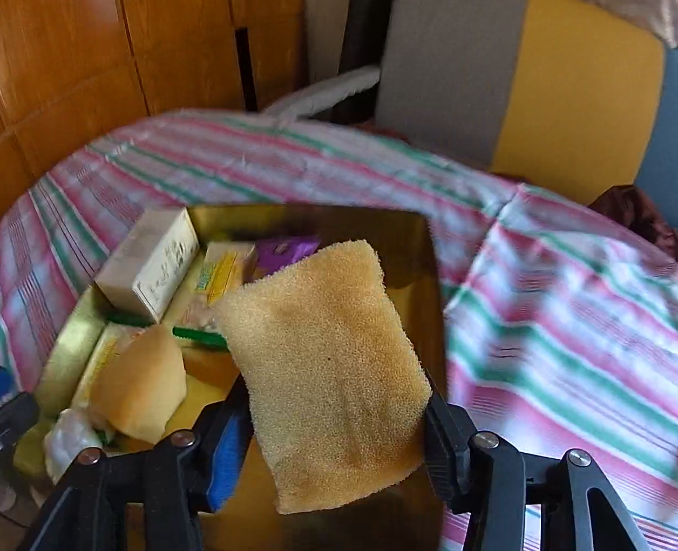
Is the gold tray seen at (420, 254) set back farther from the camera than the flat yellow sponge seen at (330, 367)? Format: JSON
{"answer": true}
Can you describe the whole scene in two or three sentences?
A gripper with black jaws is holding a flat, yellowish, porous piece over a gold tray that contains a pale box, small wrapped packets and a rounded tan object. The tray rests on a cloth with pink, green and white stripes. Behind it are wooden panels and a surface with grey, yellow and blue sections.
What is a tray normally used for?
Holding or carrying items
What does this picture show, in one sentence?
A black two-jawed gripper holds a flat, tan, sponge-like piece above a gold tray of small items on a striped cloth.
how far past the surface at (207, 275) is the surface at (265, 19), depth-wise
I need it in inches. Format: JSON
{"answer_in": 26.3}
What's the depth of the surface at (452, 211) in this frame in inches? Format: JSON
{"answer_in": 13.5}
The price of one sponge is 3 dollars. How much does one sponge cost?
One sponge costs 3 dollars.
